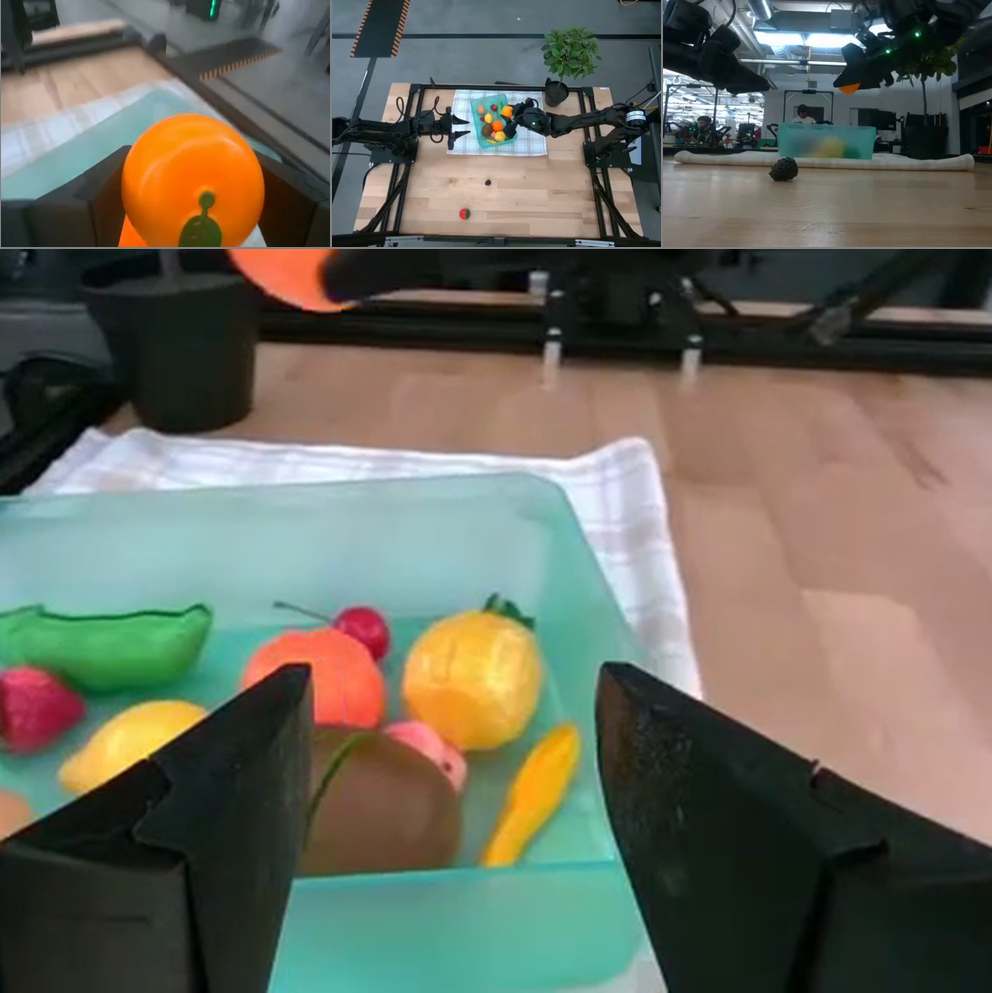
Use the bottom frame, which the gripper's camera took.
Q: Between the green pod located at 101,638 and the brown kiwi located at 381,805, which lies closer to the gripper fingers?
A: The brown kiwi.
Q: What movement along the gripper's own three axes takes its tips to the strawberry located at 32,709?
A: 0.137 metres left, 0.089 metres down, 0.148 metres forward.
